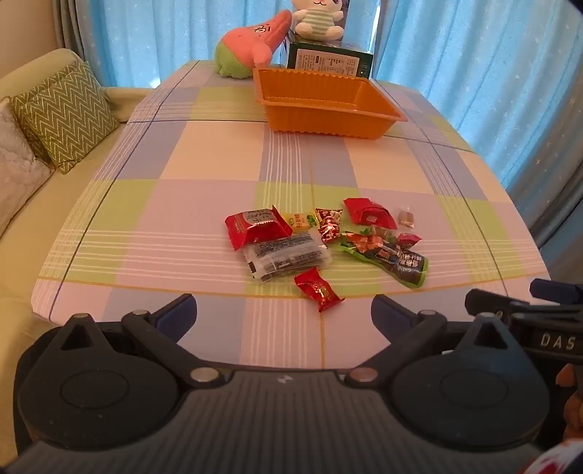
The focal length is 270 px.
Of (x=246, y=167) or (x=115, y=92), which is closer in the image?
(x=246, y=167)

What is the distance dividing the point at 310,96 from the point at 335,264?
416 mm

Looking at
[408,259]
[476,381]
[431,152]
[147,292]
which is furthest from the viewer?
[431,152]

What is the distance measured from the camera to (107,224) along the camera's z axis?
29.6 centimetres

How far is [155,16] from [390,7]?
0.911 m

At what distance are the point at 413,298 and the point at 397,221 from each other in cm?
11.8

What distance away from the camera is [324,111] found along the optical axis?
1.342 ft

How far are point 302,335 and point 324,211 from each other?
0.514 feet

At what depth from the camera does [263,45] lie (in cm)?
55.6

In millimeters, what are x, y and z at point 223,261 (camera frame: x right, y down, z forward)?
(-66, 33, 286)

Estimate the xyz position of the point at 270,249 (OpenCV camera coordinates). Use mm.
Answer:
(-14, 20, 280)

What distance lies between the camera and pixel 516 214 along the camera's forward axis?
0.406m

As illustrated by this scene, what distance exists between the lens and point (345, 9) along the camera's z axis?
52.4 cm

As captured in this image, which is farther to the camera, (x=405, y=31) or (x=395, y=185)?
(x=405, y=31)

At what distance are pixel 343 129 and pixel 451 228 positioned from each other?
0.245 meters

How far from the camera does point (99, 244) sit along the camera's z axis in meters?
0.276

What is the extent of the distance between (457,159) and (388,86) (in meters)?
0.387

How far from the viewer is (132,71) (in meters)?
1.000

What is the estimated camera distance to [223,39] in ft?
1.839

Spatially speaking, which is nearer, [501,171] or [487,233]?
[487,233]

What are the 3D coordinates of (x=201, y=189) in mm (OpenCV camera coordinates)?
(-112, -55, 352)

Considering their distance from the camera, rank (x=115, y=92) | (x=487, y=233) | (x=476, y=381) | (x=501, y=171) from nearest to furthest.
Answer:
(x=476, y=381)
(x=487, y=233)
(x=501, y=171)
(x=115, y=92)

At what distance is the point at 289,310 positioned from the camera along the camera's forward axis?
25.9 centimetres
